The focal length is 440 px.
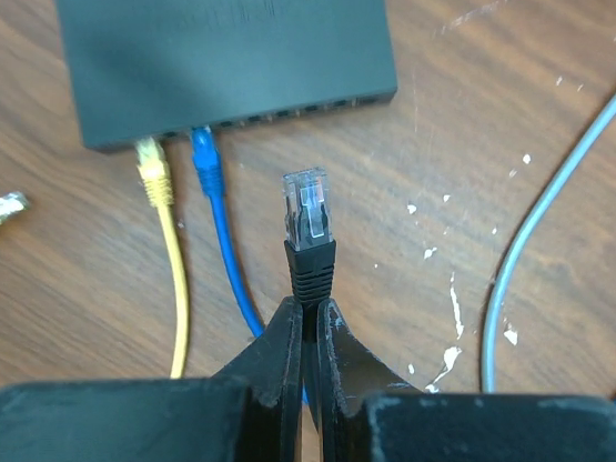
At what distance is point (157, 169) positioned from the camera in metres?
0.226

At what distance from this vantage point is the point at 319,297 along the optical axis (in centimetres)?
13.2

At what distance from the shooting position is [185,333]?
23.9cm

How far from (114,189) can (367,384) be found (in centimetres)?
21.2

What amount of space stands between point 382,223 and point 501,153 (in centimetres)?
7.4

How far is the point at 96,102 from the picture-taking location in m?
0.219

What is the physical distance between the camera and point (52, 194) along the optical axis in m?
0.245

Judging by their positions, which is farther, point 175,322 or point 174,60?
point 175,322

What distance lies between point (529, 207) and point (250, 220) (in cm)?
15.3

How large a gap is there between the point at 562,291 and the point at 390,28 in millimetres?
171

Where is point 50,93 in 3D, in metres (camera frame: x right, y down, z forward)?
(-0.142, -0.076, 0.244)

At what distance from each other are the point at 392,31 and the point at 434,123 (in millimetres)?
54

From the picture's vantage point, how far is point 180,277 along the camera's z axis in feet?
0.774

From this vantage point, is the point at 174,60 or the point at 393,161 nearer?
the point at 174,60

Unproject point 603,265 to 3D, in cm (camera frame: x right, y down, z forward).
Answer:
(16.2, 1.9, 23.4)

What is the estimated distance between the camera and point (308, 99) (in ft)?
0.704

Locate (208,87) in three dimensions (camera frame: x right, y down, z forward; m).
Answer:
(-0.049, -0.070, 0.217)

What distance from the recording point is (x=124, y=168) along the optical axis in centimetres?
24.4

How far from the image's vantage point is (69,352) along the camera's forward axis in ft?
0.809

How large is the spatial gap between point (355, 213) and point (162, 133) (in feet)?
0.352
